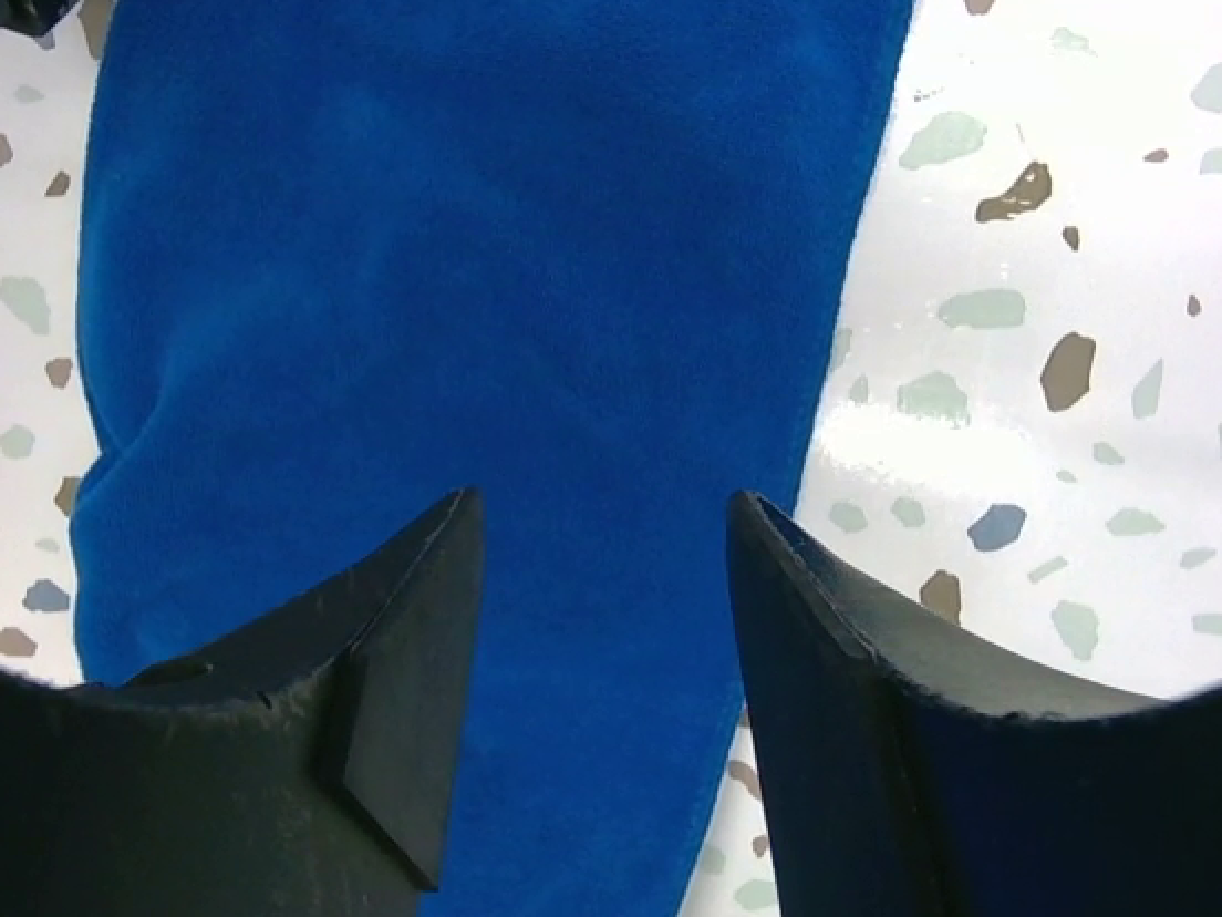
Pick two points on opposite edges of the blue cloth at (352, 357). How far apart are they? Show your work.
Real size ≈ 20.8 cm
Edges: (81, 329), (814, 407)
Size in pixels = √((814 - 81)² + (407 - 329)²) = 737 px
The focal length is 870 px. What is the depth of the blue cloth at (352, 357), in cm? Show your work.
Distance from the camera = focal length · real size / size in pixels = 870 · 20.8 / 737 = 24.6 cm
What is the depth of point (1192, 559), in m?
0.23
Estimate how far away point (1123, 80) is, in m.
0.20
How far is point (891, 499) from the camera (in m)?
0.24
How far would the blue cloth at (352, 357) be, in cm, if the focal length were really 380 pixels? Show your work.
Distance from the camera = focal length · real size / size in pixels = 380 · 20.8 / 737 = 10.7 cm
